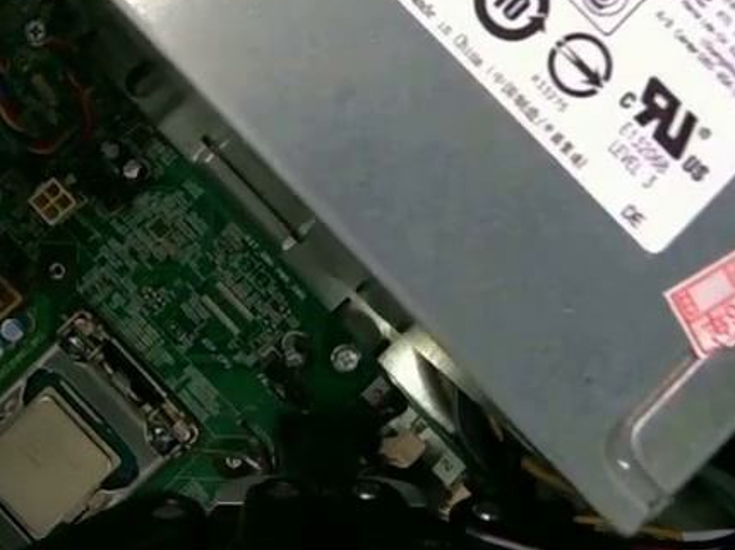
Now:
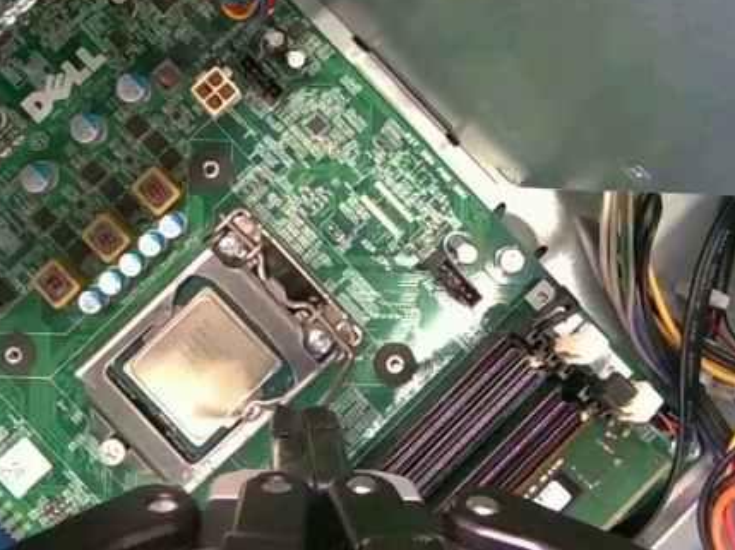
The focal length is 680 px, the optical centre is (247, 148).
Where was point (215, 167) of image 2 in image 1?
[61, 268]
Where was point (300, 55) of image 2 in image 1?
[135, 165]
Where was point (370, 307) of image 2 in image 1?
[211, 404]
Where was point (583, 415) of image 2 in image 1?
hidden
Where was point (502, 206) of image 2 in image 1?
[346, 302]
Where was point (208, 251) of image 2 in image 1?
[55, 346]
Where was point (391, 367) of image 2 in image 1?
[230, 462]
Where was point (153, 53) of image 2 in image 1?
[2, 159]
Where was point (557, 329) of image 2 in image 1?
[384, 429]
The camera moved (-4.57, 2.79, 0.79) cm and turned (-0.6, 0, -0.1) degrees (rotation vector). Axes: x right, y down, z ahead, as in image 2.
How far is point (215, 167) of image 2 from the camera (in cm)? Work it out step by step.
Match in image 1: (61, 268)
Lens distortion: small
Corrected for the turn = (61, 268) rotated by (0.6, 0, 0.1) degrees = (61, 260)
Parallax in x = 61 - 215 = -154 px
Pixels from centre = 61 - 247 = -186 px
Depth = (focal length * move right - pixels from centre * move ahead) / parallax = (680 * (-4.57) - (-186) * 0.79) / (-154) = (-3107.6 - (-146.94)) / (-154) = -2960.66 / (-154) = 19.2 cm
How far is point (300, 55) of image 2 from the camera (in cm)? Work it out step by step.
Match in image 1: (135, 165)
Lens distortion: small
Corrected for the turn = (135, 165) rotated by (0.6, 0, 0.1) degrees = (135, 158)
Parallax in x = 135 - 300 = -165 px
Pixels from centre = 135 - 247 = -112 px
Depth = (focal length * move right - pixels from centre * move ahead) / parallax = (680 * (-4.57) - (-112) * 0.79) / (-165) = (-3107.6 - (-88.48)) / (-165) = -3019.12 / (-165) = 18.3 cm
